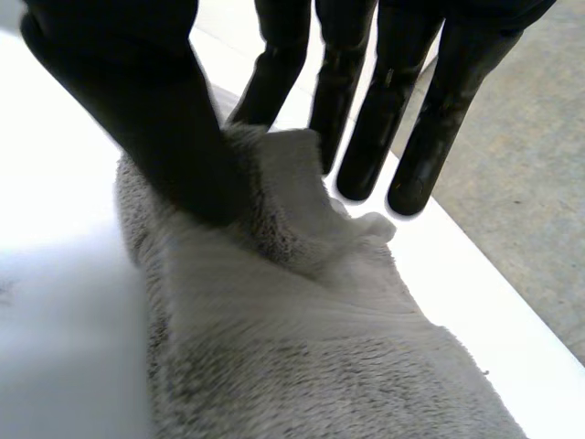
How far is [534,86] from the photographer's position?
63.4cm

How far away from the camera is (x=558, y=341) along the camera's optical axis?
52.3cm

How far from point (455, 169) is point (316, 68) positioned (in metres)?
0.338

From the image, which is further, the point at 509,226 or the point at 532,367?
the point at 509,226

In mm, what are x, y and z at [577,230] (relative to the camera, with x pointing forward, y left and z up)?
(546, -441, -21)

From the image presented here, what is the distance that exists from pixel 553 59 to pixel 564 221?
0.288 m

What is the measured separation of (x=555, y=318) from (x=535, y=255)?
9.9 cm

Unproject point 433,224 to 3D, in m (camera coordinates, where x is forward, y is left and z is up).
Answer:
(0.568, -0.228, -0.013)

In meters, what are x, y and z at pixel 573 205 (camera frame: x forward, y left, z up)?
(0.556, -0.444, 0.018)

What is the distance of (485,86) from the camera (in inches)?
27.47

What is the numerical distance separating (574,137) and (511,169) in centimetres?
9.9

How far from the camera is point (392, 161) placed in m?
0.740

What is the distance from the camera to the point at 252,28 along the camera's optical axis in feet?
1.961

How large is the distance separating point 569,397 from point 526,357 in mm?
59

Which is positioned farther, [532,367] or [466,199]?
[466,199]

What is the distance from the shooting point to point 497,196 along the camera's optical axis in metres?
0.643

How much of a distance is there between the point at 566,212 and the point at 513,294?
0.155 metres

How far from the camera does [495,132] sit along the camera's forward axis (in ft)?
2.190

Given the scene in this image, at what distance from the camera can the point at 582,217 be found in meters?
0.545

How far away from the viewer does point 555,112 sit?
601 mm
